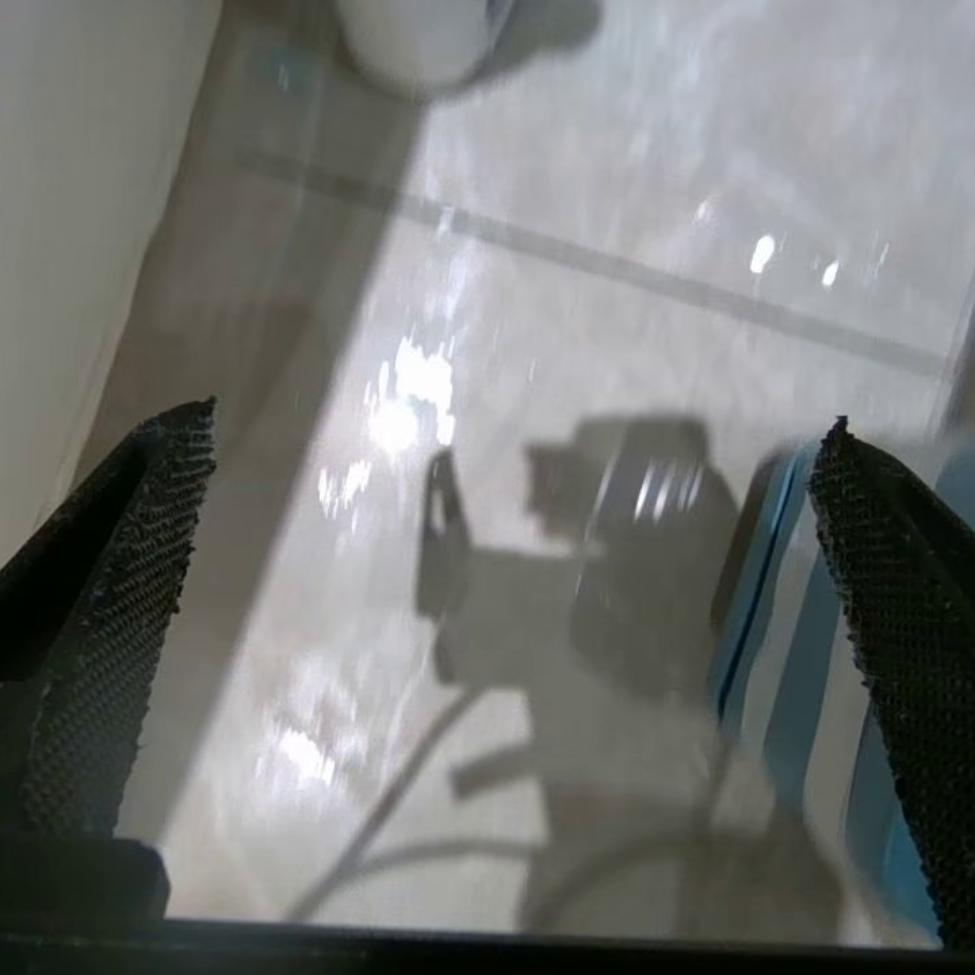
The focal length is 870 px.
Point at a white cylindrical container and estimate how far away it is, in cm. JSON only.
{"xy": [392, 42], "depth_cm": 30.2}
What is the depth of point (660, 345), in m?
0.328
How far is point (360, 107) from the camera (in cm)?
33.8
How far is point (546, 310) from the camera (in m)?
0.331
